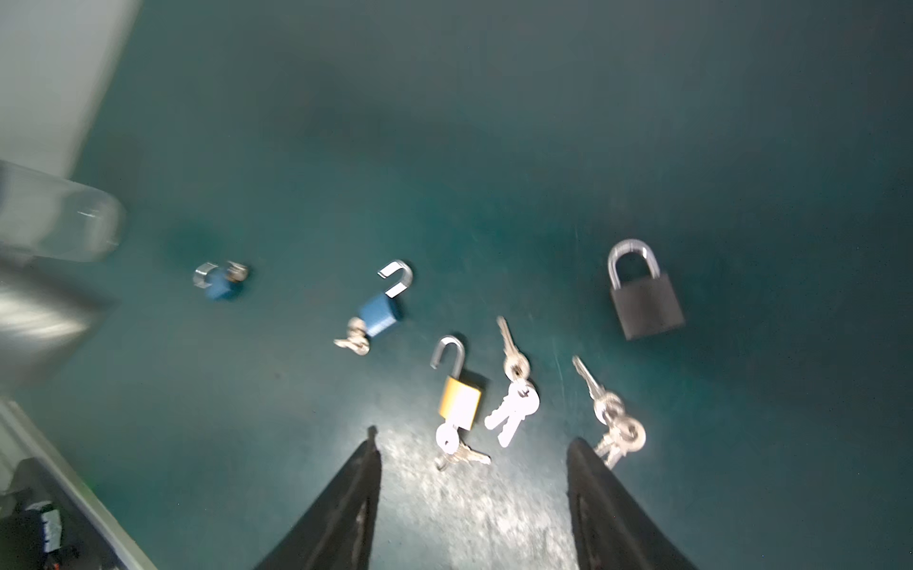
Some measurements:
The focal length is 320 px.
Question: In the camera view, does sliding the blue padlock at (217, 280) away from the key at (515, 363) mean moving it right or left?
(A) left (B) right
Answer: A

Question: If the arm on the image's right takes whichever of the two is further right, which does it take, the key at (515, 363) or the blue padlock at (217, 280)?
(A) the blue padlock (B) the key
Answer: B

